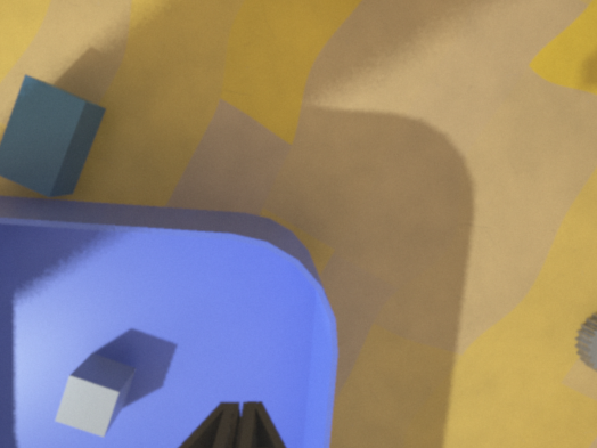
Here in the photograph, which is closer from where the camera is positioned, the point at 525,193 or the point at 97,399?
the point at 97,399

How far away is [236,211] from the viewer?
0.237 meters

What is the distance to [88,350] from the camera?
0.789 feet

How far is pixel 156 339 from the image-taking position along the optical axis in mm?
242

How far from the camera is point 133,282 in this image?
23.7 cm

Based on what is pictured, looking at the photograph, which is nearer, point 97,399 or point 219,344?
point 97,399

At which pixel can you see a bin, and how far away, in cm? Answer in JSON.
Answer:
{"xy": [116, 307], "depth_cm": 23.8}

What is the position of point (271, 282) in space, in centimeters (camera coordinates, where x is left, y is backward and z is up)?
(1.5, -24.1, -3.3)

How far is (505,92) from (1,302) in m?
0.301

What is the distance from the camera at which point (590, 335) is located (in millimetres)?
248

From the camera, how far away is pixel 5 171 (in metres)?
0.204

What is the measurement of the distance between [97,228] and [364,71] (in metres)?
0.156

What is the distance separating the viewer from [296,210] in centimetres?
23.9

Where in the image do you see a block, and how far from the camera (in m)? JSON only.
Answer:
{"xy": [95, 394], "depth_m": 0.216}

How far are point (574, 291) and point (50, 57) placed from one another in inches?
12.49

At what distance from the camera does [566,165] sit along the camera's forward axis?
9.58 inches

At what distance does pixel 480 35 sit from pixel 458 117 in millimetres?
43

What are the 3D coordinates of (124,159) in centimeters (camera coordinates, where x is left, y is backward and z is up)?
(9.6, -23.1, 3.6)
